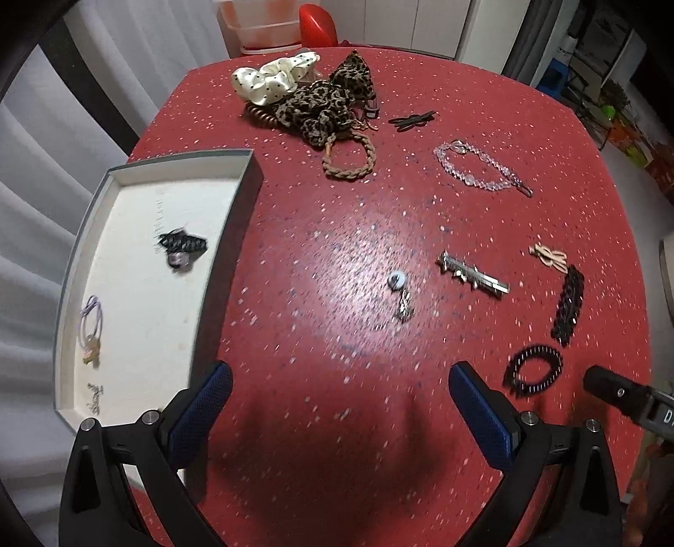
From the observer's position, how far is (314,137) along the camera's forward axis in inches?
8.23

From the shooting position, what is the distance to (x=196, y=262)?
187 millimetres

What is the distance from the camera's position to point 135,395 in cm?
15.9

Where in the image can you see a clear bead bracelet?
(480, 168)

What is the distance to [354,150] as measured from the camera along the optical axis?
0.706 ft

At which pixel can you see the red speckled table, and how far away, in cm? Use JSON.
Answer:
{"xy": [337, 211], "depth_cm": 19.9}

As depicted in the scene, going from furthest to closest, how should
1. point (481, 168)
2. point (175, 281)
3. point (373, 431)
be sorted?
point (481, 168)
point (175, 281)
point (373, 431)

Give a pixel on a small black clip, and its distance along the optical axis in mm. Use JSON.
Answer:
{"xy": [412, 120], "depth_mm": 223}

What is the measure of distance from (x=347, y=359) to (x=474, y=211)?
162 millimetres

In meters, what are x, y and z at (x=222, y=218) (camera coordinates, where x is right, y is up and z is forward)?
(-0.098, 0.058, 0.197)

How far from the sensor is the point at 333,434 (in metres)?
0.157

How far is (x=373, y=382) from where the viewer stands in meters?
0.166

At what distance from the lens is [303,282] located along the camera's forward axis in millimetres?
184

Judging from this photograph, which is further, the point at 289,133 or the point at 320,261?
the point at 289,133

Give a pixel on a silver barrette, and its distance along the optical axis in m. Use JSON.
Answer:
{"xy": [472, 276], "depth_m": 0.177}

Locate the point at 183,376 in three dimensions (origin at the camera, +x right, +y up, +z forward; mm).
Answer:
(-118, -68, 165)

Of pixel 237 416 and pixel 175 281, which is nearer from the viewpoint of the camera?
pixel 237 416

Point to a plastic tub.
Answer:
(261, 30)

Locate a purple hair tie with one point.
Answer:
(90, 324)

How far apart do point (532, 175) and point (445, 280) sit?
18.4 centimetres

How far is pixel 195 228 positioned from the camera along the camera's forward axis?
195mm

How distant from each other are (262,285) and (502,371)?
0.194 m

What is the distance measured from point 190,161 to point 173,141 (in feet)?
0.343
